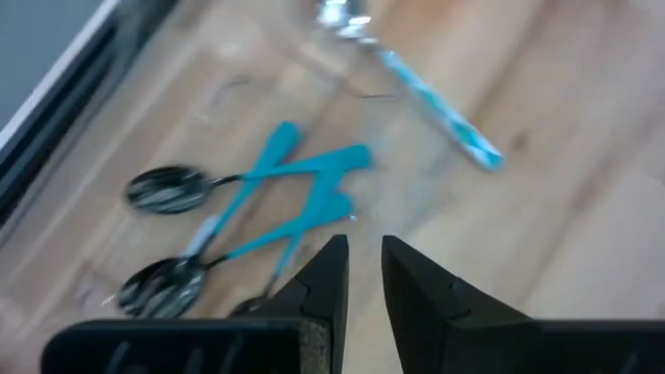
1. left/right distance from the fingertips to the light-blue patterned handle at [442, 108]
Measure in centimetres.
6.8 right
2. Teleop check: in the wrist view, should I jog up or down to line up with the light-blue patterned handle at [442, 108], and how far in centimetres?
2.7 up
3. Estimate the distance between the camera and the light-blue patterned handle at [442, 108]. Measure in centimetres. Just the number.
24.9
